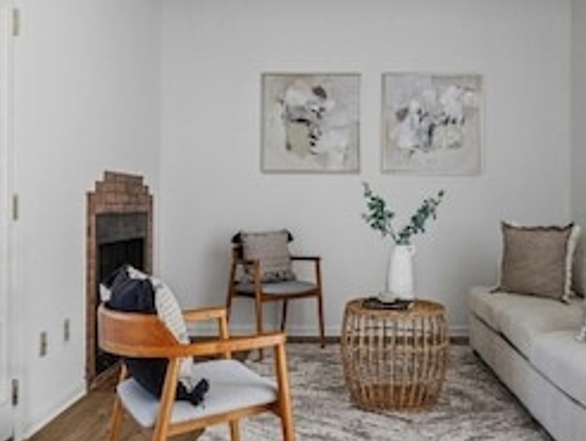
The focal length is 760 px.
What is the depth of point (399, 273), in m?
3.918
